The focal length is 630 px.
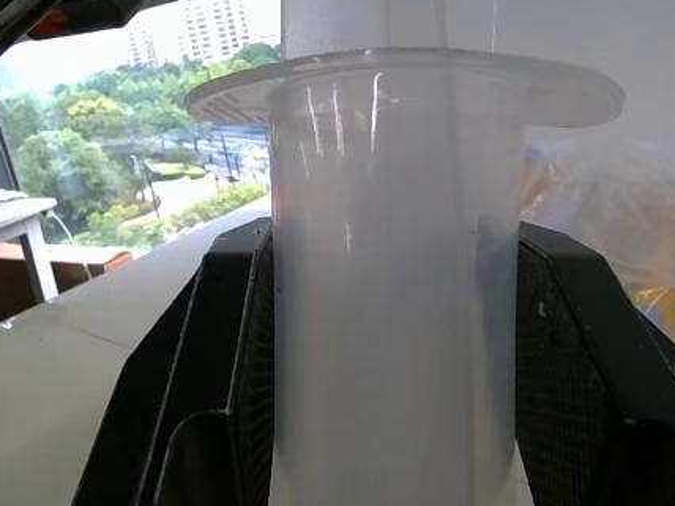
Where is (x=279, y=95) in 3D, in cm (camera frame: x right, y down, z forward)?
(-0.8, -2.1, 8.3)

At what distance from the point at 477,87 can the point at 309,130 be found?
0.02 metres

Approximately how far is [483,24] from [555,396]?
51 millimetres

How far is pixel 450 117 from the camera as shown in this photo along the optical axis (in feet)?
0.26

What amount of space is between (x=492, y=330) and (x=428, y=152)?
24 millimetres

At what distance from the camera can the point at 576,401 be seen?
6.8 cm

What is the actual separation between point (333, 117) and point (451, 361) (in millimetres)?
34

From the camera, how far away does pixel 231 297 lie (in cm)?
7.6

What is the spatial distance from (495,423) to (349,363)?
0.81 inches

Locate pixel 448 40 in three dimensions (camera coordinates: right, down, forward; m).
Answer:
(0.015, -0.030, 0.086)

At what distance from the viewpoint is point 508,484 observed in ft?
0.29

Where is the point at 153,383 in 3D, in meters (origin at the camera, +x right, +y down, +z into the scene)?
(-0.019, 0.014, 0.065)

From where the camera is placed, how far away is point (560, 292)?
75mm

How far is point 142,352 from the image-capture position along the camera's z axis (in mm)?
69

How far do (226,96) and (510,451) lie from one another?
0.06 metres

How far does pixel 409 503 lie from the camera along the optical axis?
8.1cm

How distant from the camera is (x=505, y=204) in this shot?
82mm

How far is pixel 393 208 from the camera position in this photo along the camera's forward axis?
3.05 inches
